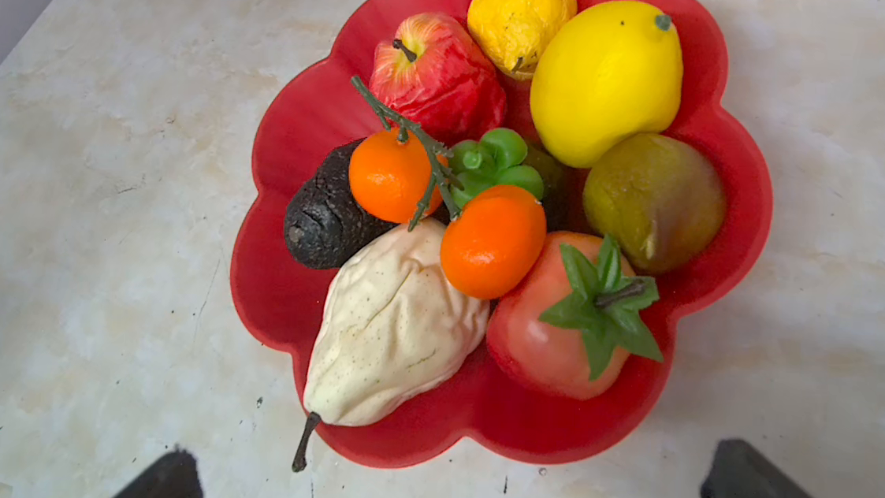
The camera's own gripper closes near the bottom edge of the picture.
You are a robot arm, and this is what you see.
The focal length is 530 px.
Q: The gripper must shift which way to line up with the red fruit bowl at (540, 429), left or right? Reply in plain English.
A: Right, that's it.
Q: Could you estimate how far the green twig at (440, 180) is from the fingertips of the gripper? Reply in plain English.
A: My estimate: 5.1 in.
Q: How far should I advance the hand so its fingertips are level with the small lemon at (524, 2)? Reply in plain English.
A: Estimated 8.3 in.
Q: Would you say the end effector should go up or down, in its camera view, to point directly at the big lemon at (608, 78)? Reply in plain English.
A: Up, in the image.
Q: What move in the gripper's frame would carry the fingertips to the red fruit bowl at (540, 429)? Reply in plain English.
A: In the end effector's own frame, reaching the red fruit bowl at (540, 429) takes a move of 1.2 in right, 3.1 in down and 3.0 in forward.
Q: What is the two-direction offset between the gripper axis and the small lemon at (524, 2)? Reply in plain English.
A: 1.3 in right and 1.7 in up in the end effector's frame.
